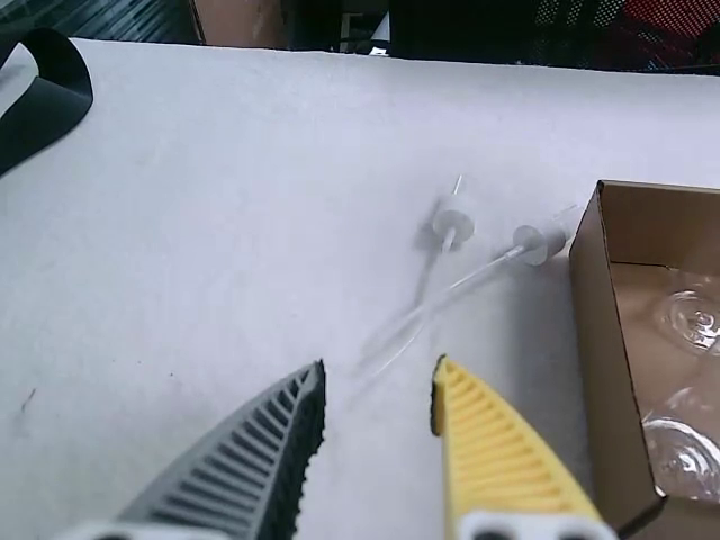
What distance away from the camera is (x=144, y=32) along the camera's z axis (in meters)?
0.620

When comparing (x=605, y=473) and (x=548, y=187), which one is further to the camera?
(x=548, y=187)

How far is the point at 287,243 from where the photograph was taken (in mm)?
268

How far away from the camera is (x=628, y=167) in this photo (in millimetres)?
308

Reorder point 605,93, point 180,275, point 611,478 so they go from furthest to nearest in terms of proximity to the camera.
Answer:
1. point 605,93
2. point 180,275
3. point 611,478

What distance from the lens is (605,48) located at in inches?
21.09

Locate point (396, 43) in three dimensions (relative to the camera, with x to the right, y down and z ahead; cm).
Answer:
(4.8, -21.8, 50.7)

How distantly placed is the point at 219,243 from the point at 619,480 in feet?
0.665

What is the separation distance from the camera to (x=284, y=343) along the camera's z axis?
0.765ft

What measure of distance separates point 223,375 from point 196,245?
7.6 cm

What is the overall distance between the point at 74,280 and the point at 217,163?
102mm

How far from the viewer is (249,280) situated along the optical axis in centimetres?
25.4

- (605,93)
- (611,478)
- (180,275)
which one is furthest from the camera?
(605,93)

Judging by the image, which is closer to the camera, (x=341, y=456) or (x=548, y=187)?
(x=341, y=456)

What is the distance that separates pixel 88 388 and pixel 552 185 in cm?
26.1

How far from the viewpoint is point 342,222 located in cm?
27.8

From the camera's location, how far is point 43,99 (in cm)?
32.2

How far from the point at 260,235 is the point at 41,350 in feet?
0.370

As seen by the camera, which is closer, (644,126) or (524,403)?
(524,403)

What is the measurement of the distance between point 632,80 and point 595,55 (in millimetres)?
204

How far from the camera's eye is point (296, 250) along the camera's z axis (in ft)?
0.869

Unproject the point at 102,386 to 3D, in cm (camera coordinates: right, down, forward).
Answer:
(-10.4, 5.2, 21.9)

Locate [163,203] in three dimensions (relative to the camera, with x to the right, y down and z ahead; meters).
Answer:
(-0.102, -0.034, 0.283)
